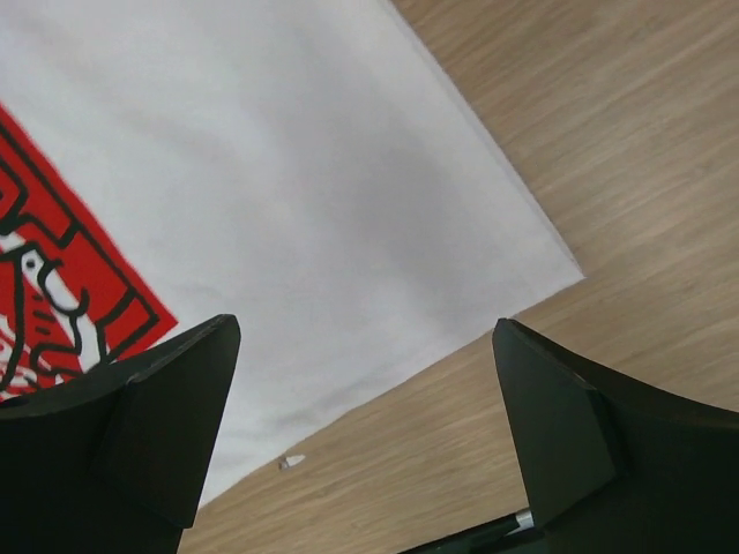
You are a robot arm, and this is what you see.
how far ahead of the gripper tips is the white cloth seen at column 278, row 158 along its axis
13.2cm
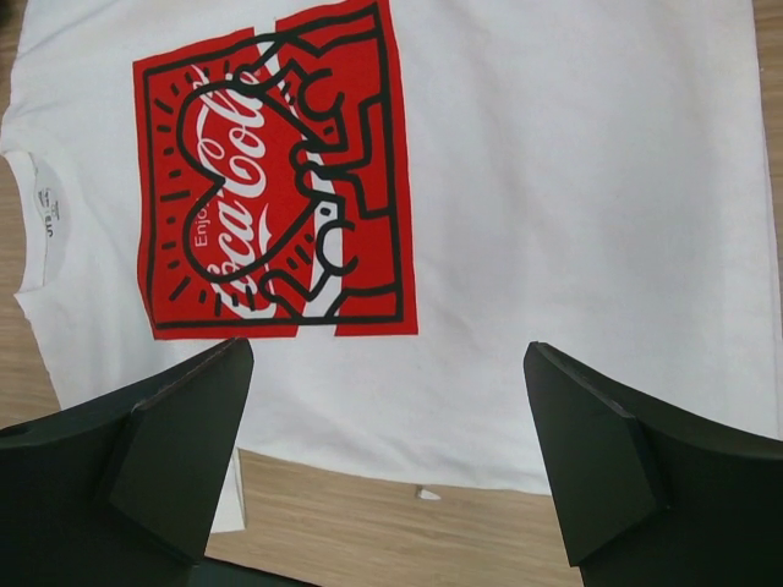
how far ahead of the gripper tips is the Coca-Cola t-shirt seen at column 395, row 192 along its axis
20.1cm
